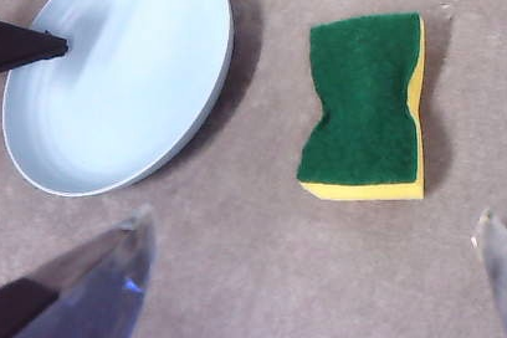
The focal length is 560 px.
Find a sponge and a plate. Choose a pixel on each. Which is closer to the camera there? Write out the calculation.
Sponge: pixel (364, 150), depth ≈ 29.1 cm
Plate: pixel (96, 116), depth ≈ 42.1 cm
Comparison: 29.1 < 42.1
Closer: sponge
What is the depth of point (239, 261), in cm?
33.6
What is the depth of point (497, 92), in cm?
31.1
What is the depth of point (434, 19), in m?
0.343
